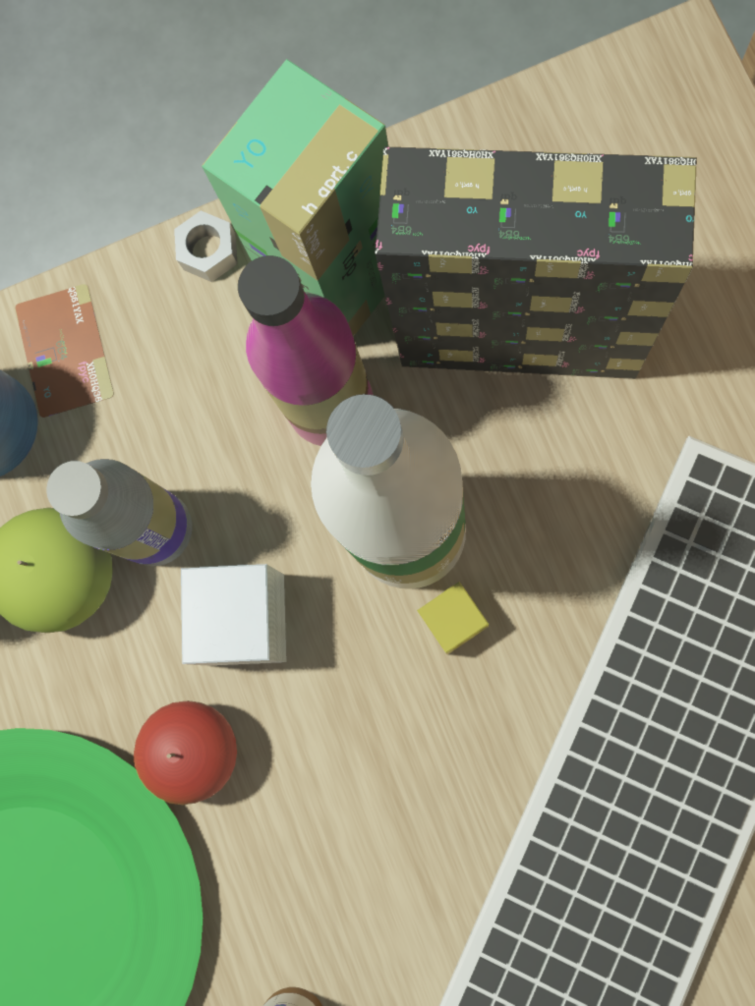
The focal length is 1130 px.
What margin of depth does the card located at (64, 351) have over the box located at (533, 257)? Give it in centimeters.

23.1 cm

What margin of depth does the bottle located at (120, 511) have over the spot at pixel (260, 292)? Give it in centimeters.

9.7 cm

What margin of depth does the spot at pixel (471, 49) have over the spot at pixel (370, 237)? Give it in centimeters.

101.3 cm

Tell me the distance from the viewpoint to the spot at pixel (23, 554). Give it in centimeters.

69.4 cm

How far is the spot at pixel (74, 581) from where the picture was taken? Give it in centimeters.

69.9 cm

what's the real distance the bottle located at (120, 511) to the box located at (533, 257)
Give it in centimeters.

26.7 cm

